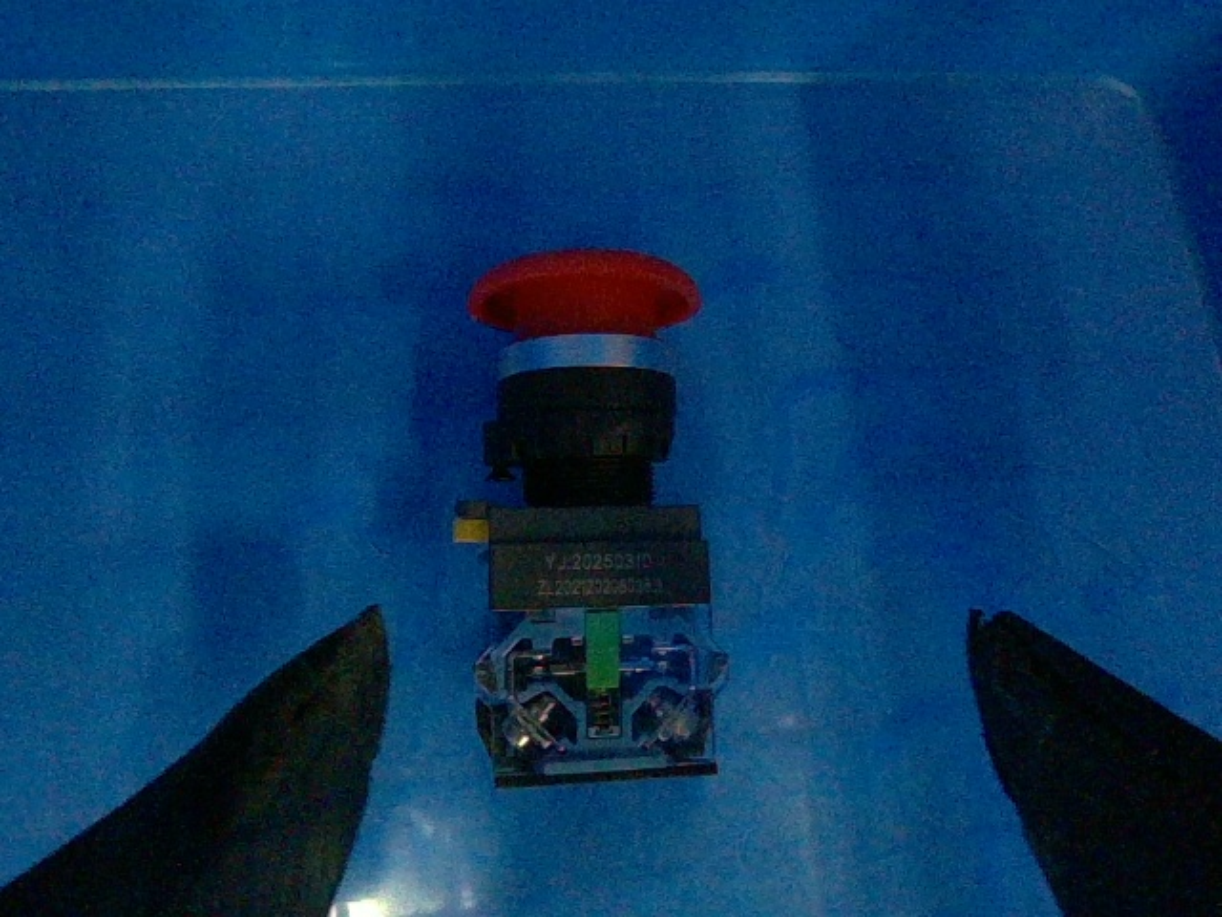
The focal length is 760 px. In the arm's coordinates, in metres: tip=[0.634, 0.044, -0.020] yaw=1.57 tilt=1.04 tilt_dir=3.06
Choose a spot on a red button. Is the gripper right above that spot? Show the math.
Red button: pixel (589, 516)
Where the gripper would land: (643, 674)
Gap right in the image ≈ -0.011 m
Gap up in the image ≈ 0.021 m
Image right, in the arm's axes = (cos(yaw), sin(yaw)) = (cos(1.57), sin(1.57)) = (0.001, 1.000)
Image up, in the arm's axes = (-sin(yaw), cos(yaw)) = (-1.000, 0.001)
Move = gap right · image right + gap up · image up = -0.011 · (0.001, 1.000) + 0.021 · (-1.000, 0.001) = (-0.021, -0.011) m
New position = tip + move = (0.634, 0.044) + (-0.021, -0.011) = (0.613, 0.033) m
Length of the move = √((-0.021)² + (-0.011)²) = 0.024 m
Lined up (within 0.02 m)? 0.024 ≥ 0.02, so no
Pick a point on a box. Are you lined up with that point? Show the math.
Box: pixel (230, 287)
Where the gripper would land: (643, 674)
Gap right in the image ≈ -0.082 m
Gap up in the image ≈ 0.075 m
Image right, in the arm's axes = (cos(yaw), sin(yaw)) = (cos(1.57), sin(1.57)) = (0.001, 1.000)
Image up, in the arm's axes = (-sin(yaw), cos(yaw)) = (-1.000, 0.001)
Move = gap right · image right + gap up · image up = -0.082 · (0.001, 1.000) + 0.075 · (-1.000, 0.001) = (-0.075, -0.082) m
New position = tip + move = (0.634, 0.044) + (-0.075, -0.082) = (0.559, -0.038) m
Length of the move = √((-0.075)² + (-0.082)²) = 0.111 m
Lined up (within 0.02 m)? 0.111 ≥ 0.02, so no
